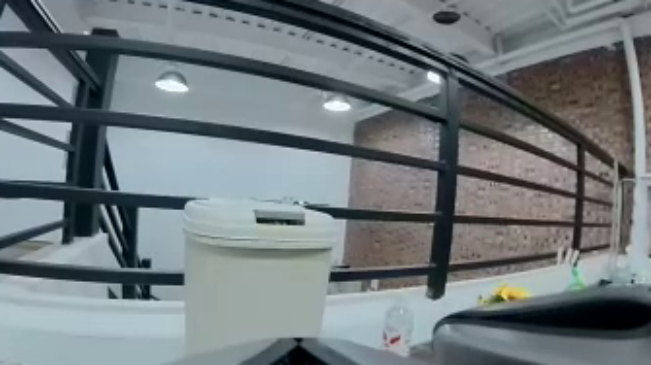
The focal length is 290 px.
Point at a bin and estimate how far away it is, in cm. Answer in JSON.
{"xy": [257, 278], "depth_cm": 35.3}
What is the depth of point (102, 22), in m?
3.519
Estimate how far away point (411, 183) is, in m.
4.369
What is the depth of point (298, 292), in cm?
37.9
